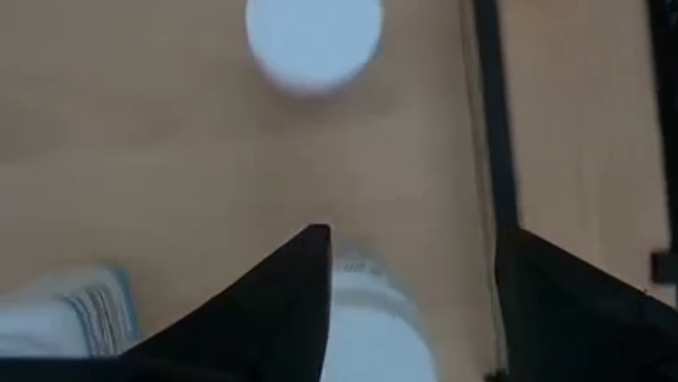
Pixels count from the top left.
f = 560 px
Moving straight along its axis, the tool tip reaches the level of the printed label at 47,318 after 3 cm.
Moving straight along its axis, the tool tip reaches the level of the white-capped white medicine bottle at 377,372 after 3 cm.
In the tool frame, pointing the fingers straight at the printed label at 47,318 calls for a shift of 10 cm left and 4 cm down.
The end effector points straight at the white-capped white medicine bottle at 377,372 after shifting 1 cm left and 5 cm down.
